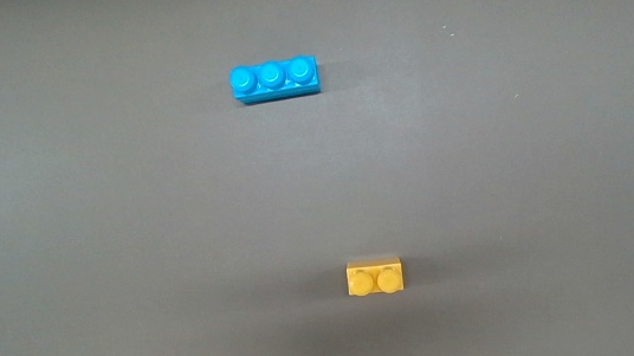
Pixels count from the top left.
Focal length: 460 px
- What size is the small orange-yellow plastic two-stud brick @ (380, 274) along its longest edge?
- approximately 5.9 cm
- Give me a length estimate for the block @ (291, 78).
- approximately 9.2 cm
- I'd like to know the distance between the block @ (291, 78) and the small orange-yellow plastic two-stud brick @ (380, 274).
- approximately 23.6 cm
